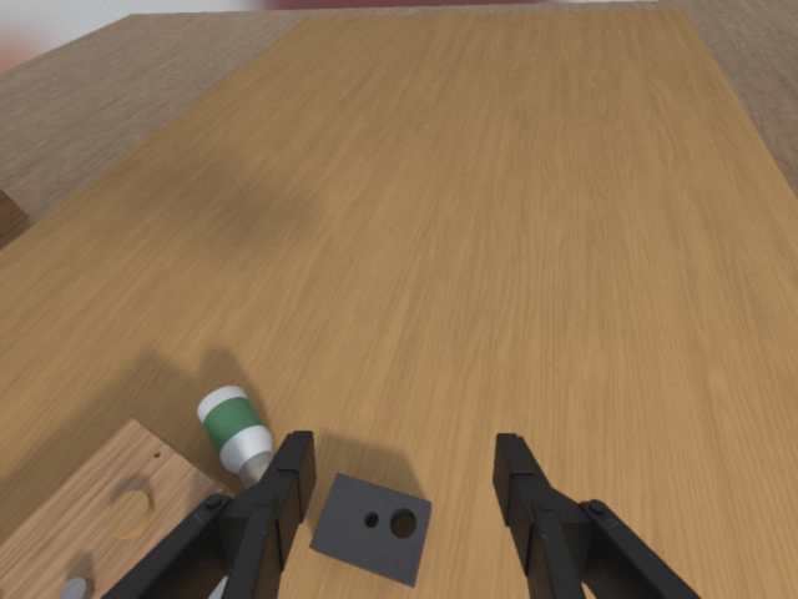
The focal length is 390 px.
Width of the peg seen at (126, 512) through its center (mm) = 29
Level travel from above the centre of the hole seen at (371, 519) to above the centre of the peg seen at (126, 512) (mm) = 164
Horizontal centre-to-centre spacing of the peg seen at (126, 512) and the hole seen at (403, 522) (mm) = 188
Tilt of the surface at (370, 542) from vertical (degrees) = 90
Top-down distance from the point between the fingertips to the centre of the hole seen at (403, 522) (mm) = 15
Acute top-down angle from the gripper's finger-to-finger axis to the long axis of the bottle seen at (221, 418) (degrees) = 49
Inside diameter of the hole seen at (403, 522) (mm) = 20
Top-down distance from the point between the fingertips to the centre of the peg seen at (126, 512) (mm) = 201
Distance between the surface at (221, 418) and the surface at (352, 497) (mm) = 132
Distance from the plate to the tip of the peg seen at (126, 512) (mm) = 8
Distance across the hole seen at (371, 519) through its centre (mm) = 11
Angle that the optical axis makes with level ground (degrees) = 50
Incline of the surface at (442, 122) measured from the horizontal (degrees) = 0
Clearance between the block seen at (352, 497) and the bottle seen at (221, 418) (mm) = 52
